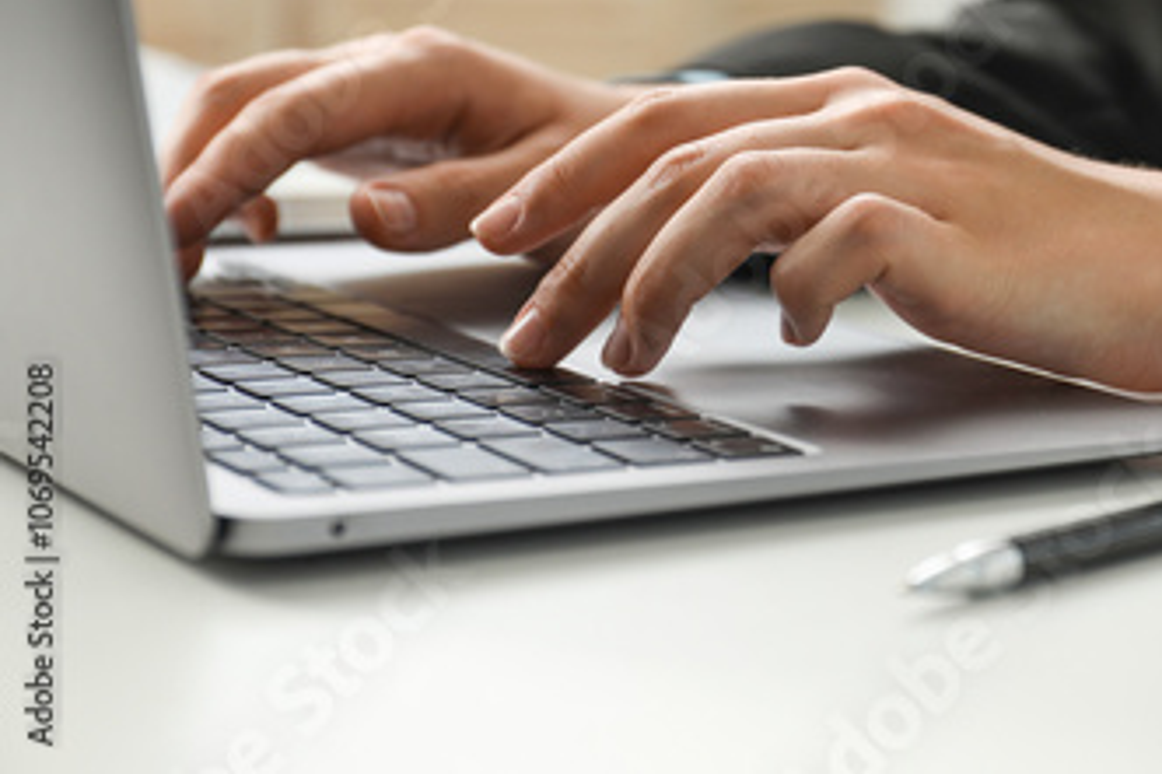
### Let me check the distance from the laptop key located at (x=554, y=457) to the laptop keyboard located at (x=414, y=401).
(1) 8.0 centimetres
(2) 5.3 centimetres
2

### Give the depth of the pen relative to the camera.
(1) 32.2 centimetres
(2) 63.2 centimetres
2

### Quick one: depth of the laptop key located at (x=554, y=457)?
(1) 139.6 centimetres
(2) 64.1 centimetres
2

